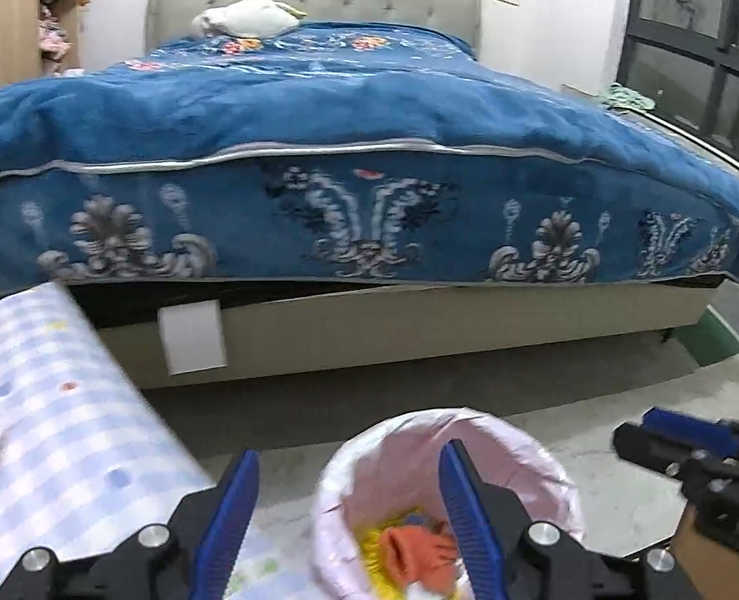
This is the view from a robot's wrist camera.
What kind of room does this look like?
A bedroom
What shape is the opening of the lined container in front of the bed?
Round
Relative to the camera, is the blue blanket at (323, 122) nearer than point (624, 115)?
yes
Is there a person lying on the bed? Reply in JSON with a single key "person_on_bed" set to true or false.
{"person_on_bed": false}
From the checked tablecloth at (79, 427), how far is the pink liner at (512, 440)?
Around 41 cm, point to point.
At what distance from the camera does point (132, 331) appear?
It's about 49 cm away.
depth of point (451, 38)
I'd say 196 cm.
